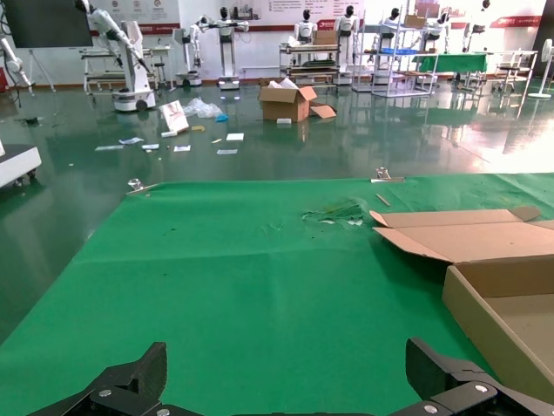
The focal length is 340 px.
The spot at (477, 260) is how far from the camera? 43 centimetres
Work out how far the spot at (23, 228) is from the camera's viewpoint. 202 centimetres
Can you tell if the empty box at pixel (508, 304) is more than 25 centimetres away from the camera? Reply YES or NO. YES
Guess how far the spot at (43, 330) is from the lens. 41 centimetres
